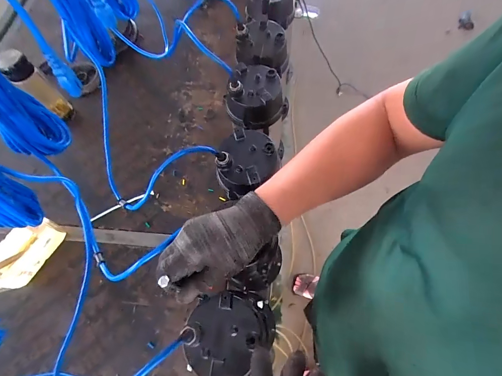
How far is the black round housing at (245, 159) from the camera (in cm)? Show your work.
Edge pixels: (237, 128), (236, 199)
Real span ~ 13.0 cm
Apparent span = sqrt((237 - 236)**2 + (199 - 128)**2) = 71 px
Focal length ~ 280 px
Depth = focal length * real span / apparent span = 280 * 13.0 / 71 = 51.3 cm
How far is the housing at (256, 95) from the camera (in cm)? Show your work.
Edge pixels: (256, 65), (256, 129)
Real span ~ 13.7 cm
Apparent span = 129 - 65 = 64 px
Depth = focal length * real span / apparent span = 280 * 13.7 / 64 = 59.9 cm
